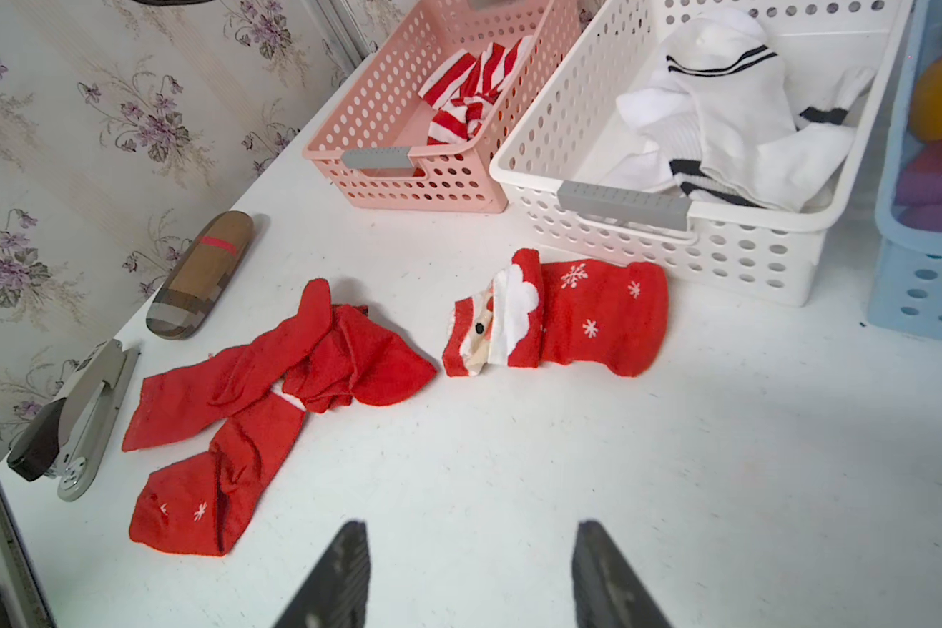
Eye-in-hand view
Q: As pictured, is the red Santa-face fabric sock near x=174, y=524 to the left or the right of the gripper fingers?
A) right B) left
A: B
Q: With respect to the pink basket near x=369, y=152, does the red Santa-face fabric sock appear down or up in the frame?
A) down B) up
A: A
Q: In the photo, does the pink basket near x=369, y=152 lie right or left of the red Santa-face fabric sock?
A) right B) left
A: A
